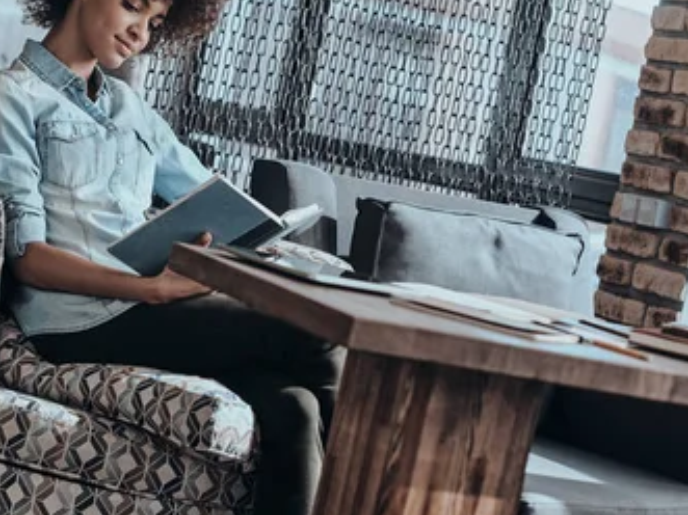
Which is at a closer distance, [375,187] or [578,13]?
[375,187]

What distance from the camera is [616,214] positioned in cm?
383

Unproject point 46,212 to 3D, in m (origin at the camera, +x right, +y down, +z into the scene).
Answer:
(-0.53, -0.08, 2.66)

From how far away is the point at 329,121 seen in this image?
12.8ft

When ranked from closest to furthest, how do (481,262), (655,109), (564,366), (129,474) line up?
(564,366) → (129,474) → (481,262) → (655,109)

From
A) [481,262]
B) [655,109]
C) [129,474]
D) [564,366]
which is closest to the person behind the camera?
[564,366]

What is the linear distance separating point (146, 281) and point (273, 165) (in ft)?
2.41

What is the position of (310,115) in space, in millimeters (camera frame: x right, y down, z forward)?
(-87, -373, 3901)

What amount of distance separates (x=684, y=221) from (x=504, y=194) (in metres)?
0.52

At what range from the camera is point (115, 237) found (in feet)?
8.85

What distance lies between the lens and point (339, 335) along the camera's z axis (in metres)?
1.66

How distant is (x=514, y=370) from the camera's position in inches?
67.7

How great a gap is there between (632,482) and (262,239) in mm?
798

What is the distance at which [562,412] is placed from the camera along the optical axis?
9.99 feet

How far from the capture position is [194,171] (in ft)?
10.00

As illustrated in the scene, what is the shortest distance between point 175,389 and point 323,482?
0.54m

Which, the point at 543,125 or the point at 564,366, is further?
the point at 543,125

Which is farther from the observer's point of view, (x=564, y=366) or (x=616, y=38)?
(x=616, y=38)

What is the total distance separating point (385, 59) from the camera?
13.0ft

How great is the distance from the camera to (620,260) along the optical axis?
12.5 feet

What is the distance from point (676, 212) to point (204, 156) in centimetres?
117

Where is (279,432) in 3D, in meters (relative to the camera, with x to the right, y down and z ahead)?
(-0.10, 0.28, 2.37)

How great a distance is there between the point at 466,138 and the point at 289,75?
19.8 inches
